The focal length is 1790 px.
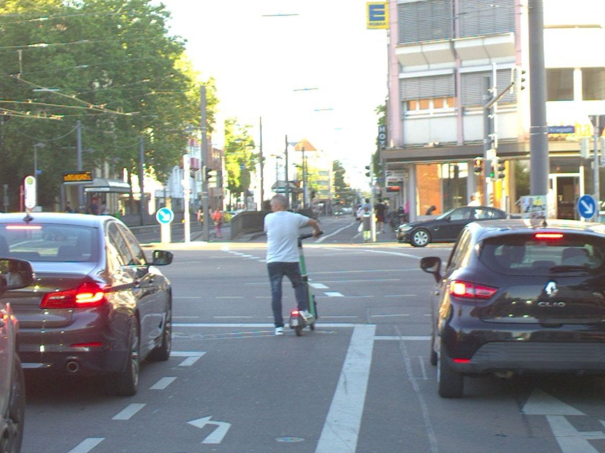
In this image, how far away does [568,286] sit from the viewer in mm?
13826

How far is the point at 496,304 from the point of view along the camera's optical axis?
13961mm

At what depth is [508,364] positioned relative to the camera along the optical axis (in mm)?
13811

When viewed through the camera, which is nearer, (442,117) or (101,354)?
(101,354)

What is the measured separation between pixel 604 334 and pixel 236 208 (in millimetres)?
54017

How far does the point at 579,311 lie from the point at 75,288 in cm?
387

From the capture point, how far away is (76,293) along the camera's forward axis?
44.4ft

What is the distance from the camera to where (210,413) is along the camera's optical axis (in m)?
13.7

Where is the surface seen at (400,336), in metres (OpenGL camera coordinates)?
(1.12, -1.26, -20.61)

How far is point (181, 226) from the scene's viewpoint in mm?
67154

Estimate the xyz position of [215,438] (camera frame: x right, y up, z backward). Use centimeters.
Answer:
(-60, -145, -1233)

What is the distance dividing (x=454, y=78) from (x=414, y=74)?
2.16 meters

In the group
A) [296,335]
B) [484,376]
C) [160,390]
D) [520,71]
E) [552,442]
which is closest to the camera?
[552,442]

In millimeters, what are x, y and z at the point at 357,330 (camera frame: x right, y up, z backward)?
(671, -1272, -22076)

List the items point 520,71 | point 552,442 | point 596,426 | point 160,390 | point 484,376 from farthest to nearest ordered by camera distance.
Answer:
1. point 520,71
2. point 160,390
3. point 484,376
4. point 596,426
5. point 552,442

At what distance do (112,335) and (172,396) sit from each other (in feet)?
4.35

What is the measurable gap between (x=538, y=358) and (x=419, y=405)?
109cm

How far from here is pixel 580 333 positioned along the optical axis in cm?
1377

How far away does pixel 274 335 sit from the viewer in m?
21.0

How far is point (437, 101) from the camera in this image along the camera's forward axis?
73.0 m

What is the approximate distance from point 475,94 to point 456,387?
57.5m

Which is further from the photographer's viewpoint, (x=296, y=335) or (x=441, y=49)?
(x=441, y=49)
